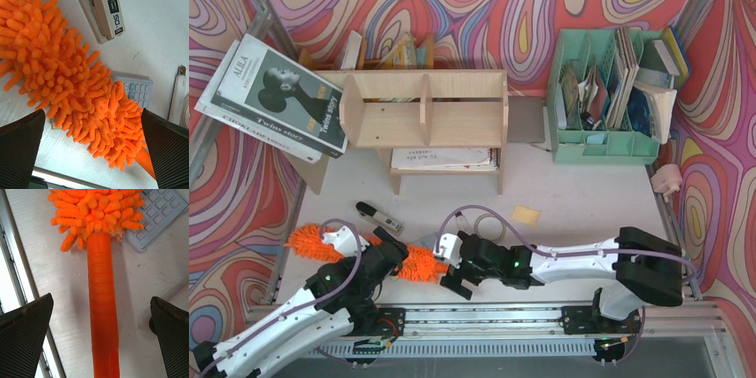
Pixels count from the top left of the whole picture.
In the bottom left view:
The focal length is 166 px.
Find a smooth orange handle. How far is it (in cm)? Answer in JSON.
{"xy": [103, 303], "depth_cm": 14.3}
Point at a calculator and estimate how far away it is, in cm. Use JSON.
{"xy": [160, 211], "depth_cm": 18.2}
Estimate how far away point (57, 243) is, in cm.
19.4
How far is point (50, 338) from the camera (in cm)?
19.7
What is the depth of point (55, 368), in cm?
19.5
